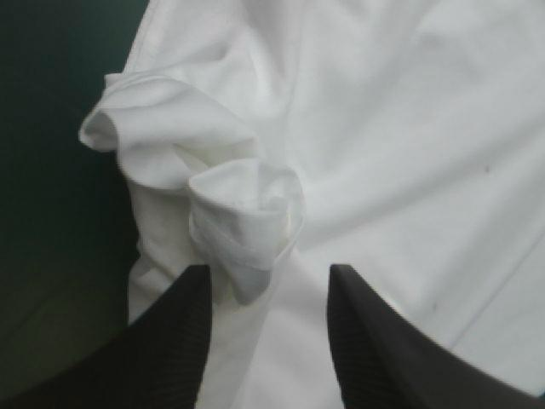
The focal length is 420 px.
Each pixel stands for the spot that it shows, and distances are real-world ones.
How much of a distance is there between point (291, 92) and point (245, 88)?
2.1cm

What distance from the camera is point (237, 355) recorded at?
0.183 meters

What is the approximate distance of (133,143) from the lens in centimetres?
12.5

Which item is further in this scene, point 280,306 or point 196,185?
point 280,306

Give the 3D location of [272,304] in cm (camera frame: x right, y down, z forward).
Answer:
(0.2, 5.8, 20.2)

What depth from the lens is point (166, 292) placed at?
0.322 feet

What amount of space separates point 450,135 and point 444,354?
0.519 feet

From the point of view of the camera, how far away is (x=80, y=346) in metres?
0.192

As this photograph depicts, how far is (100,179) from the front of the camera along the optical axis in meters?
0.186

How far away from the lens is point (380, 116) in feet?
0.666

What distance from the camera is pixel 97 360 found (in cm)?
7.2

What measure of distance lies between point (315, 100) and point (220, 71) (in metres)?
0.045

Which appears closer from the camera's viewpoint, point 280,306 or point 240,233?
point 240,233

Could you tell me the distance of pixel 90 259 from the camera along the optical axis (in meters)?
0.189

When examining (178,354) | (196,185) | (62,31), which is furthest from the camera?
(62,31)

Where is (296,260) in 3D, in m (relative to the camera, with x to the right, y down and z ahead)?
(0.013, 0.037, 0.201)

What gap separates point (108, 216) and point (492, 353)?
0.694 ft

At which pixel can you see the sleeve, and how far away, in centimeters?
[247, 204], 12.8 centimeters
